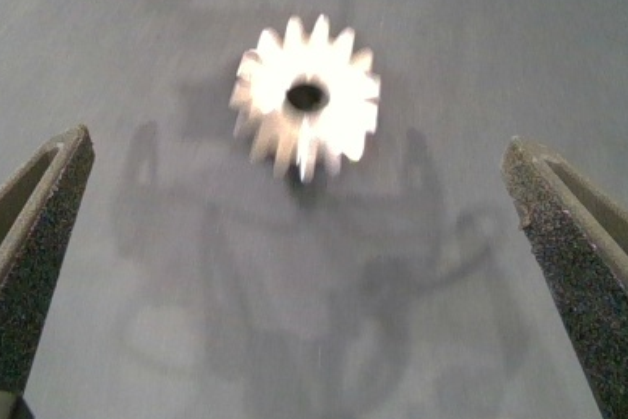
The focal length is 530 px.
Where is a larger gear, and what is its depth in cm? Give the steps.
Pixel: (306, 93)
Opposite edges: (233, 89), (376, 104)
Apparent size = sqrt((376 - 233)^2 + (104 - 89)^2) = 144 px
Actual size ≈ 5.0 cm
Depth = focal length * actual size / apparent size = 530 * 5.0 / 144 = 18.4 cm
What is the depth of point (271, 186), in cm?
21.6
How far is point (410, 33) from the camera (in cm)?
20.7
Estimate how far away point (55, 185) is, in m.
0.10
